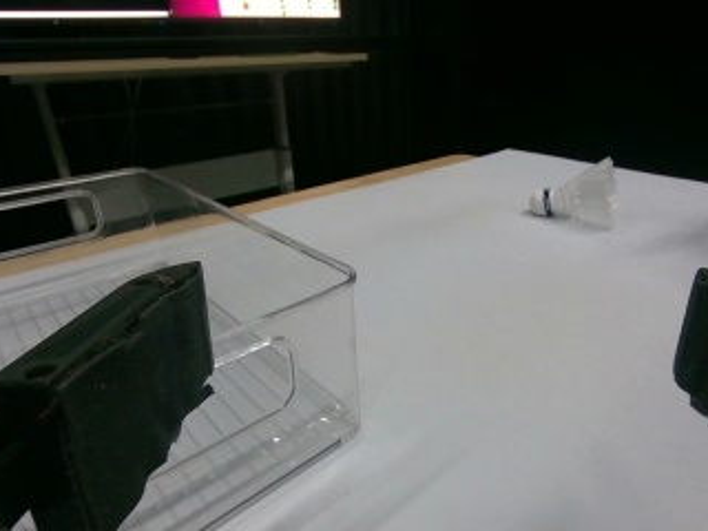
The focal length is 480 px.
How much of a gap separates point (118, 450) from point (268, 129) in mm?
1987

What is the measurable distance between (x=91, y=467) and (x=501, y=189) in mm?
536

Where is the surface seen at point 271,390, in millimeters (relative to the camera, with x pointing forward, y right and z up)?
(243, -41, -62)

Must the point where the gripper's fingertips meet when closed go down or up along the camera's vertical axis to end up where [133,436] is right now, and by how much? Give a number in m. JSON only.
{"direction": "down", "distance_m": 0.018}

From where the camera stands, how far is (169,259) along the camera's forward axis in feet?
1.247

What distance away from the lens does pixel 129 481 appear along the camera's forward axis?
0.237 ft

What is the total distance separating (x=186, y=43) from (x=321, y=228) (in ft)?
5.110

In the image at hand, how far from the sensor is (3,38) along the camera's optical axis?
1.532 metres

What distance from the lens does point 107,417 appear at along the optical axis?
0.068 meters

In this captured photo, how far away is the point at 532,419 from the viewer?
0.216 meters

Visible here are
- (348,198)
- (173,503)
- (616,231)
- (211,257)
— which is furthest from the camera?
(348,198)

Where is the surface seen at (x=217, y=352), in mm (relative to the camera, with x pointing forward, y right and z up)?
(154, -42, -27)

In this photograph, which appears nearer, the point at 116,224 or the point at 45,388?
the point at 45,388

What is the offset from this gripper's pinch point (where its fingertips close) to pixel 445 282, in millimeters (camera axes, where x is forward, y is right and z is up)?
(233, 47, -4)

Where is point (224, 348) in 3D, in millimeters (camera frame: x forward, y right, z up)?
(156, -40, -26)

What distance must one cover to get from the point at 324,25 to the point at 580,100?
1.214 meters

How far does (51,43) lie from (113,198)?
1.564 metres

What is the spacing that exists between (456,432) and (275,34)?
1.884 meters

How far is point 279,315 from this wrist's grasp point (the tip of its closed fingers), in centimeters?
6.9

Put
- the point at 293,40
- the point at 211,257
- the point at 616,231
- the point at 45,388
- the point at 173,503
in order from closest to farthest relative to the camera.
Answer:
the point at 45,388 < the point at 173,503 < the point at 211,257 < the point at 616,231 < the point at 293,40

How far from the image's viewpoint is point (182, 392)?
87mm

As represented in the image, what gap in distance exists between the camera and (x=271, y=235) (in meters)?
0.229

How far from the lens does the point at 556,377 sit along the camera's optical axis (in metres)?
0.241

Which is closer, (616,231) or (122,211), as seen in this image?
(122,211)

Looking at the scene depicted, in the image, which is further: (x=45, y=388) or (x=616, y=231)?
(x=616, y=231)

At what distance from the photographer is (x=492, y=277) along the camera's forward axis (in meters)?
0.348

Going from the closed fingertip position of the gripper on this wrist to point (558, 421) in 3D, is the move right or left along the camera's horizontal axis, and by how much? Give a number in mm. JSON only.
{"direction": "right", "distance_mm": 74}
